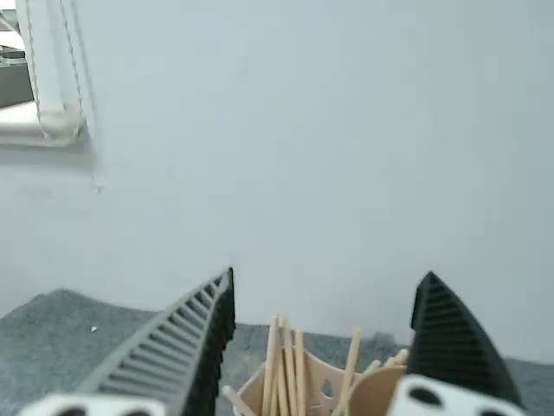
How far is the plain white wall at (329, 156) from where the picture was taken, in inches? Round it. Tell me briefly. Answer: It's about 17 inches away.
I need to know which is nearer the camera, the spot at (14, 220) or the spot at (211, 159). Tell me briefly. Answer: It's the spot at (211, 159).
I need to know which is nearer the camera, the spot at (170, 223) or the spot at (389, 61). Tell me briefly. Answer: The nearer one is the spot at (389, 61).
